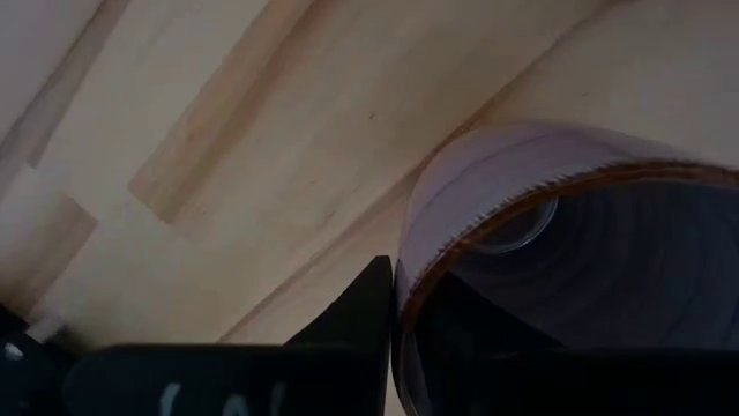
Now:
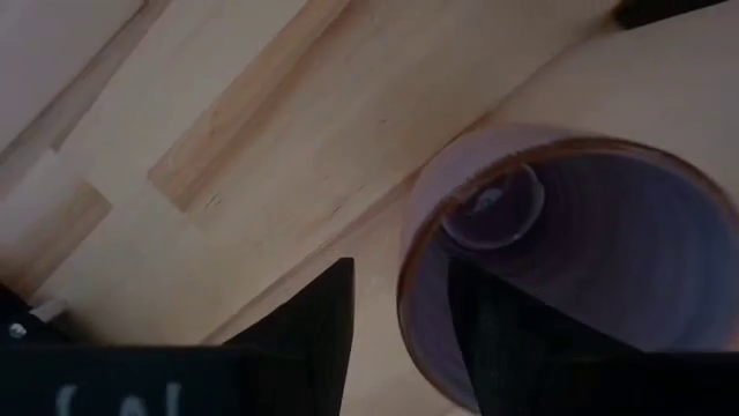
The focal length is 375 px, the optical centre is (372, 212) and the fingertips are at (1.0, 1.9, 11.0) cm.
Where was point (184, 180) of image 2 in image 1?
[166, 191]
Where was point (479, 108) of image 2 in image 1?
[486, 93]
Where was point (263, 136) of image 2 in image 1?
[245, 141]
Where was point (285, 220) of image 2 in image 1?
[277, 227]
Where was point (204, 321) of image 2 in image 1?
[209, 330]
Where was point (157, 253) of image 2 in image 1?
[148, 267]
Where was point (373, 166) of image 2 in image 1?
[369, 164]
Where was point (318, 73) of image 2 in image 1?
[295, 70]
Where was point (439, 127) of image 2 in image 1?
[439, 118]
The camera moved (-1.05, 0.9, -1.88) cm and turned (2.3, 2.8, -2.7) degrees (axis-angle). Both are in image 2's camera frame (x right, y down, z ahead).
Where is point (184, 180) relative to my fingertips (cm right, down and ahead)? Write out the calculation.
Match in image 1: (166, 191)
Lens distortion: small
Corrected for the turn = (166, 191) rotated by (-2.3, -2.8, 2.7) degrees = (143, 195)
Shift in x = 143 - 184 = -41 px
Pixels from centre = 143 - 372 = -229 px
Depth = (focal length * move right - pixels from centre * move ahead) / shift = (375 * (-1.05) - (-229) * (-1.88)) / (-41) = (-393.75 - 430.52) / (-41) = -824.27 / (-41) = 20.1 cm
Right of the camera = (x - centre x) * depth / focal length = (184 - 372) * 20.1 / 375 = -10.1 cm
Down from the camera = (y - centre y) * depth / focal length = (180 - 212) * 20.1 / 375 = -1.7 cm
From the fingertips = (right, down, depth) - fingertips = (-10.1, -1.7, 20.1) - (1.0, 1.9, 11.0) = (-11.1, -3.6, 9.1) cm
Would closing now pinch that exact spot? no
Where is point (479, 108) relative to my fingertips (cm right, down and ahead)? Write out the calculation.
Match in image 1: (486, 93)
Lens distortion: small
Corrected for the turn = (486, 93) rotated by (-2.3, -2.8, 2.7) degrees = (470, 116)
Shift in x = 470 - 479 = -9 px, too small to triangulate
Depth ~ 18.0 cm
Right of the camera = (x - centre x) * depth / focal length = (479 - 372) * 18.0 / 375 = 5.1 cm
Down from the camera = (y - centre y) * depth / focal length = (108 - 212) * 18.0 / 375 = -5.0 cm
From the fingertips = (right, down, depth) - fingertips = (5.1, -5.0, 18.0) - (1.0, 1.9, 11.0) = (4.1, -6.9, 7.0) cm
Would closing now pinch that exact spot? no
